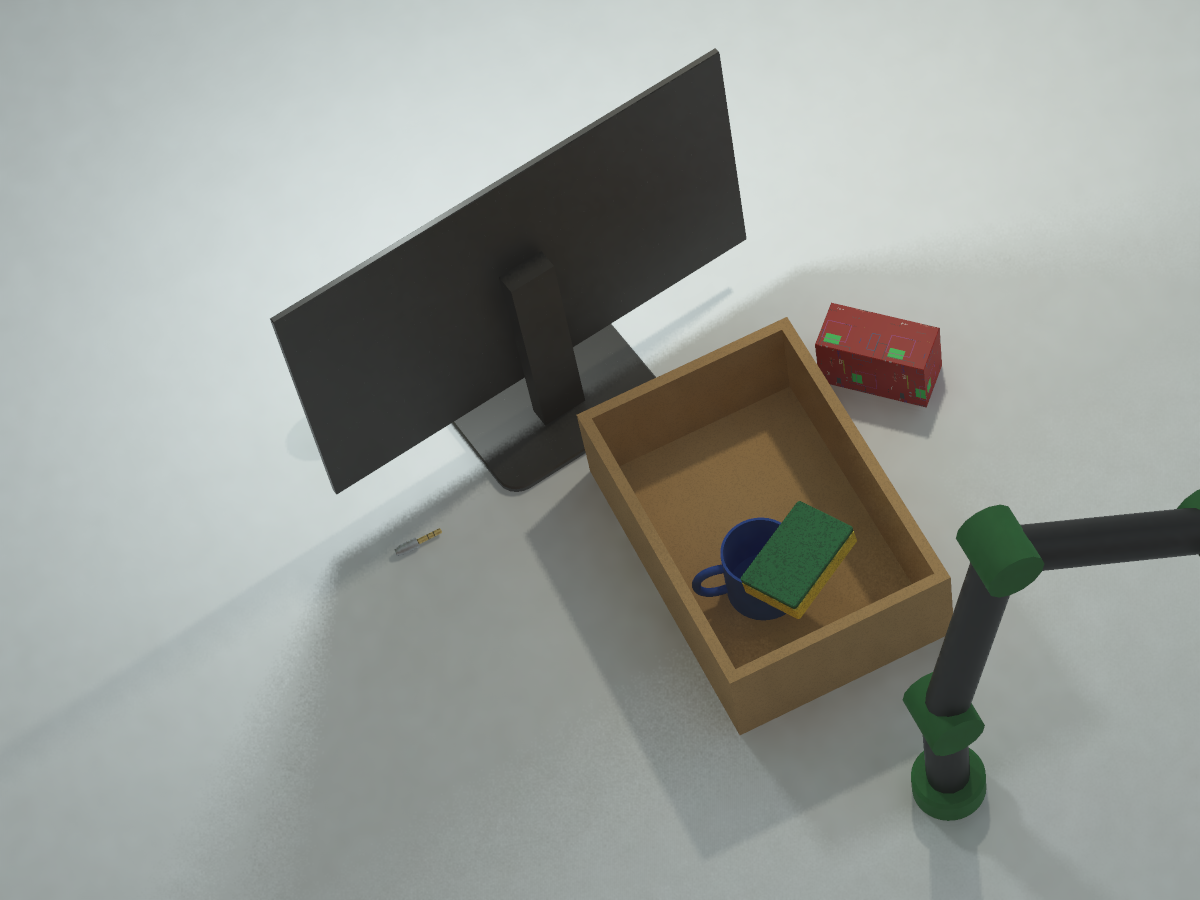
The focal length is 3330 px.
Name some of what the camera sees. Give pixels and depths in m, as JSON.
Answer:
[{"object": "monitor", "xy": [520, 293], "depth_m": 3.578}, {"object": "box", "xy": [879, 354], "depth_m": 3.708}]

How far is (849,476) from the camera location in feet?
12.135

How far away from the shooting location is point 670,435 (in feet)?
12.333

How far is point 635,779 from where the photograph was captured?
355.8cm

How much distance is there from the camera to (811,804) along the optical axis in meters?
3.517

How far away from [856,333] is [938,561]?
1.095ft

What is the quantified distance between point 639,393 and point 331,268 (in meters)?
0.488

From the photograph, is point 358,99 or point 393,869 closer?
point 393,869

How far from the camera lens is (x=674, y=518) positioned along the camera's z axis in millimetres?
3718

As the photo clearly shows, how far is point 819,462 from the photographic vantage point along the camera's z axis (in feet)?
12.247

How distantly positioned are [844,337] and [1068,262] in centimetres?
30.2

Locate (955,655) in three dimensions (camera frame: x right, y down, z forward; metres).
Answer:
(0.346, 0.200, 3.247)

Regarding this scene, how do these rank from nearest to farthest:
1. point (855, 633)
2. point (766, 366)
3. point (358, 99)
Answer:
1. point (855, 633)
2. point (766, 366)
3. point (358, 99)

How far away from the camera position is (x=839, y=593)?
3642mm

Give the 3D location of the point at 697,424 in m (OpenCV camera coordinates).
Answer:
(0.110, -0.029, 3.766)

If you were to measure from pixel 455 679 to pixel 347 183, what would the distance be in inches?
27.56

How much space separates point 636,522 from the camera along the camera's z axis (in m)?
3.595
